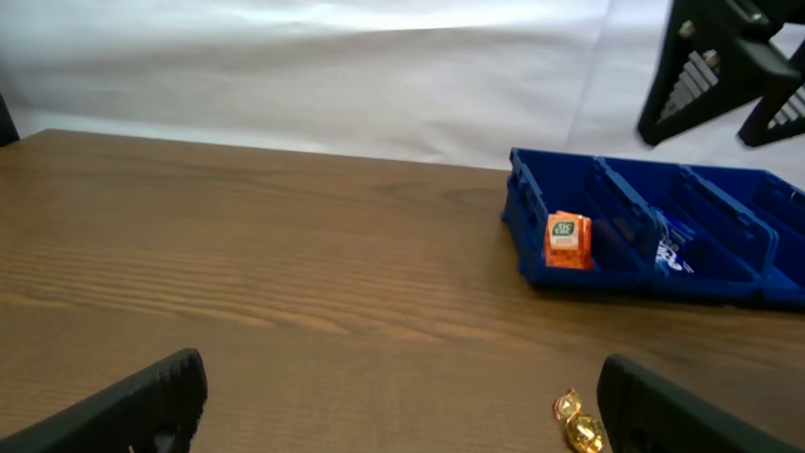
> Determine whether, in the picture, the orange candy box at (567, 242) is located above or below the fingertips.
above
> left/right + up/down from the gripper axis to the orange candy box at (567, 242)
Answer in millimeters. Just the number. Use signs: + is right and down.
+144, +106
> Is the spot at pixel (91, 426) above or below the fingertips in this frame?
below
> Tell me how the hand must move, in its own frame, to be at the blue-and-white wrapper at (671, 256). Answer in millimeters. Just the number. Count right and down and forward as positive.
+256, +130, +292
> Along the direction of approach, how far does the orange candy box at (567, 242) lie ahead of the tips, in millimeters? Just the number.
270
